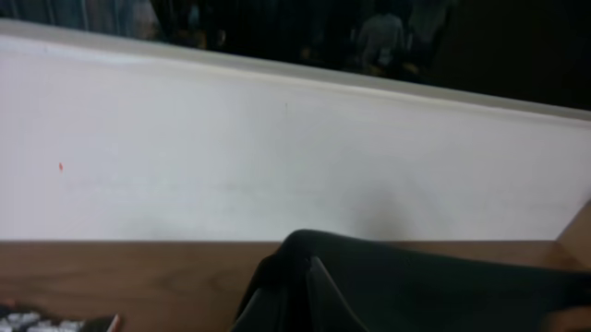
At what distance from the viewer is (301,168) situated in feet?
1.946

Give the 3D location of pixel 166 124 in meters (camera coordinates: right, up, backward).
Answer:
(-0.219, 0.070, -0.498)

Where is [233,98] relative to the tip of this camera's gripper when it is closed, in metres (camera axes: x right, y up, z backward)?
(-0.106, 0.147, -0.400)

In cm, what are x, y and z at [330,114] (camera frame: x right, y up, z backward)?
(5.8, 9.4, -54.4)

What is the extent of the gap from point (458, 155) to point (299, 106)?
0.382 meters

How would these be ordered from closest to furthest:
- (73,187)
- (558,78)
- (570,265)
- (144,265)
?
(73,187), (144,265), (558,78), (570,265)

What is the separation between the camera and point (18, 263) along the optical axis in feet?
1.701

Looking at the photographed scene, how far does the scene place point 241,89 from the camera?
49.0 centimetres

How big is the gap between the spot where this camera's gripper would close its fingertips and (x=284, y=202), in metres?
0.535

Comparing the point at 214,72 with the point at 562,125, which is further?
the point at 562,125

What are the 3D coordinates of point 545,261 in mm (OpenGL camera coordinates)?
(681, -261, -818)

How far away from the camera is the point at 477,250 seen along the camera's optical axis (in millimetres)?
801

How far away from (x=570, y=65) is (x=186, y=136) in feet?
2.984

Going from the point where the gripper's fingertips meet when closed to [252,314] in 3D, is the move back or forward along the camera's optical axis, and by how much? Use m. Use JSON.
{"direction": "back", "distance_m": 0.035}

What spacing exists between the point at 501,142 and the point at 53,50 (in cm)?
83.8

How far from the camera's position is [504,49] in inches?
27.13

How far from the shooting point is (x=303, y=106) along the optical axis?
525 millimetres

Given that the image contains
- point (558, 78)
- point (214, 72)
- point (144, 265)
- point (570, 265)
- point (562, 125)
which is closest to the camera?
point (214, 72)

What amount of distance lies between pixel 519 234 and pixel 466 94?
51.2 centimetres

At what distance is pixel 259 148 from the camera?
554 millimetres

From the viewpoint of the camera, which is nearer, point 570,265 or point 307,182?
point 307,182

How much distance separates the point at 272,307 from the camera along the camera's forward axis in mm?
63

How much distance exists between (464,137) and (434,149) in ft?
0.229

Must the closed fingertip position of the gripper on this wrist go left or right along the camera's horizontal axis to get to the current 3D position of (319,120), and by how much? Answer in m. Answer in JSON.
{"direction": "right", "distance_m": 0.039}

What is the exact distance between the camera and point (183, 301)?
51.7 cm

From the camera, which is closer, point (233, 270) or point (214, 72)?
point (214, 72)

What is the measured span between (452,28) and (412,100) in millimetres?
243
